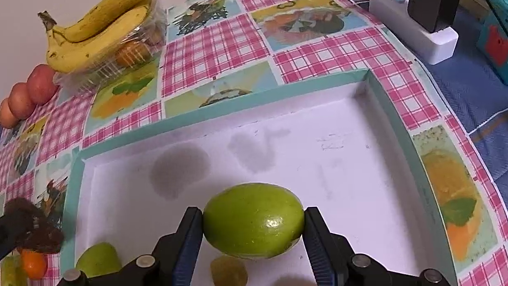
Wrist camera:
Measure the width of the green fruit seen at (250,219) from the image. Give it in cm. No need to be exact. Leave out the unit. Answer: 5
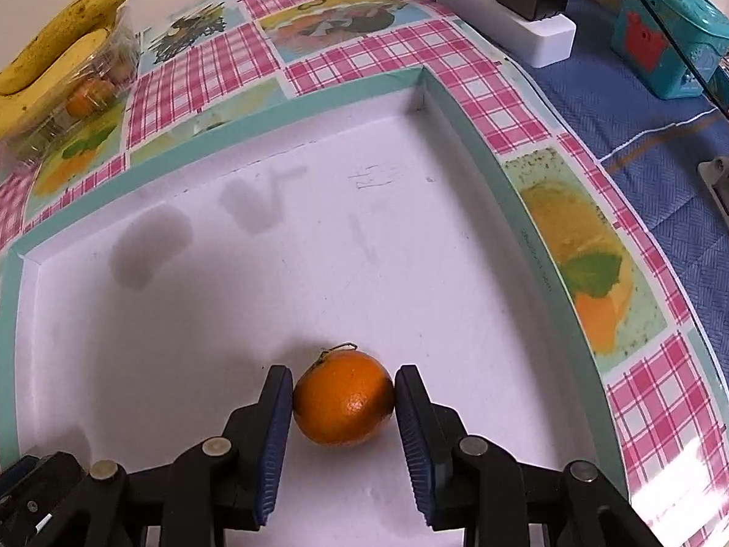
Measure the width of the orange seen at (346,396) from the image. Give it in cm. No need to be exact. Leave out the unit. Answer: 3
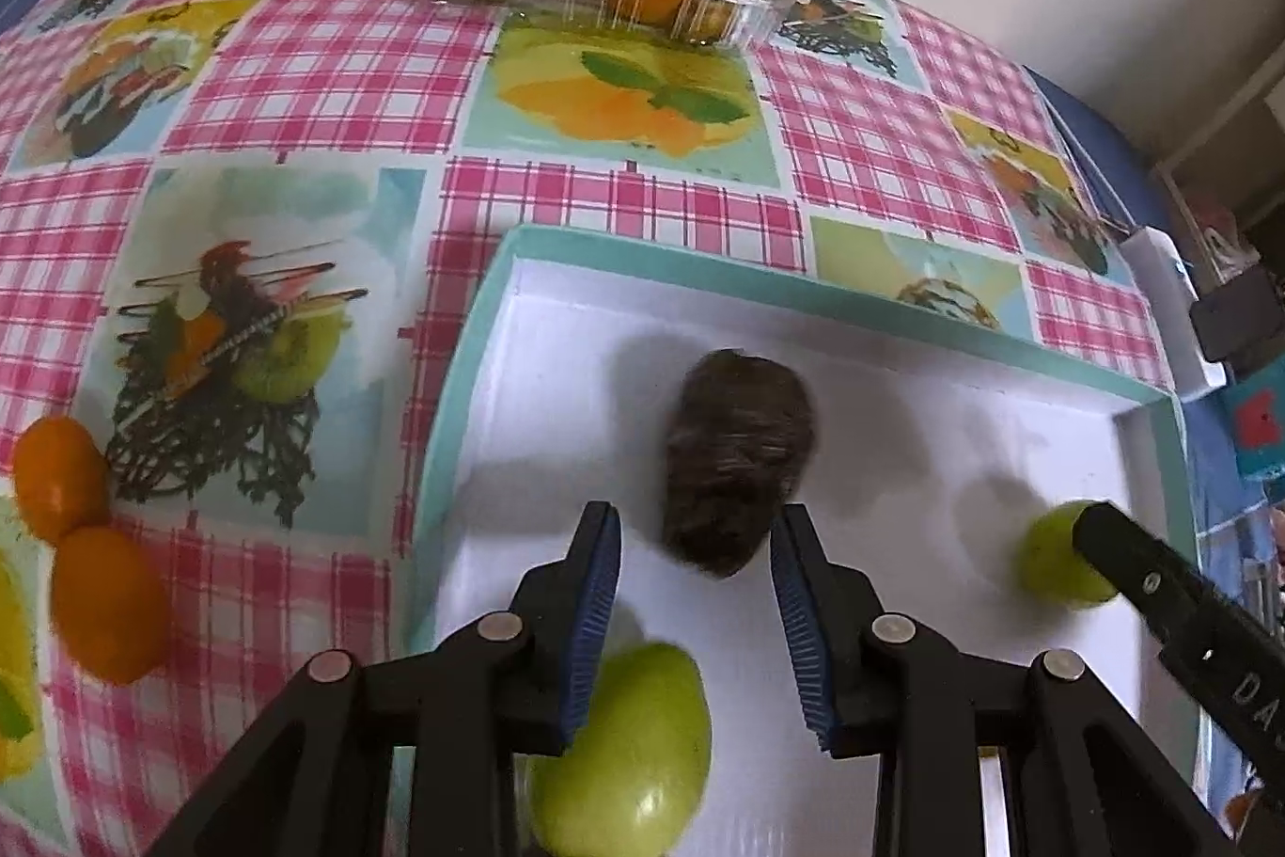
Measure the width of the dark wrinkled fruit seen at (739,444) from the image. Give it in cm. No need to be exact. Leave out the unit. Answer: 3
